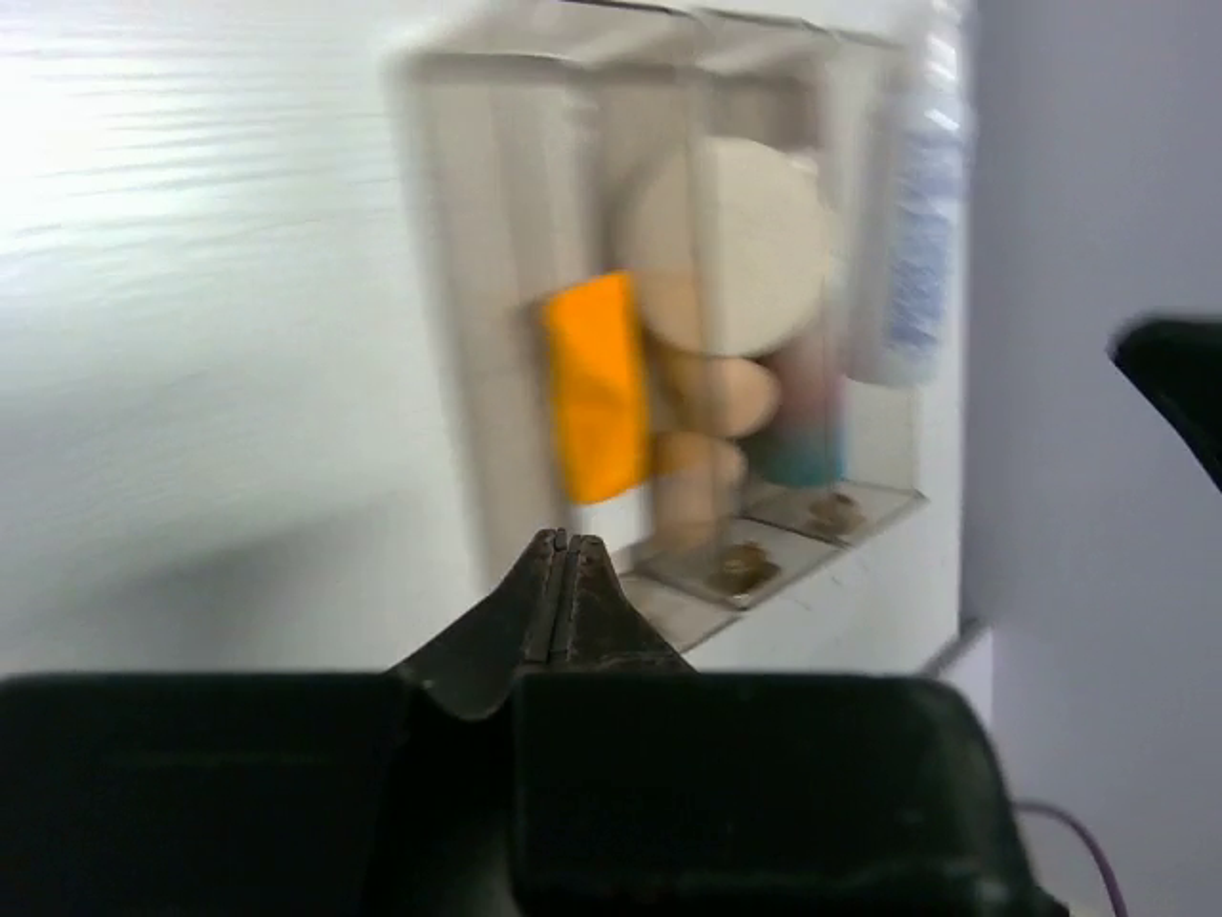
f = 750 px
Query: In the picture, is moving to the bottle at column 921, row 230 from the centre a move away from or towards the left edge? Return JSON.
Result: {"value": "away from"}
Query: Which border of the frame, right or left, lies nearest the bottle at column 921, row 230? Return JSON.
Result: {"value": "right"}
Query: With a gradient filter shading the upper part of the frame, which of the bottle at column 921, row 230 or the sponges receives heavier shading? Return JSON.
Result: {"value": "the bottle"}
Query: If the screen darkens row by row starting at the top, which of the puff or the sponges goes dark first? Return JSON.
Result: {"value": "the puff"}
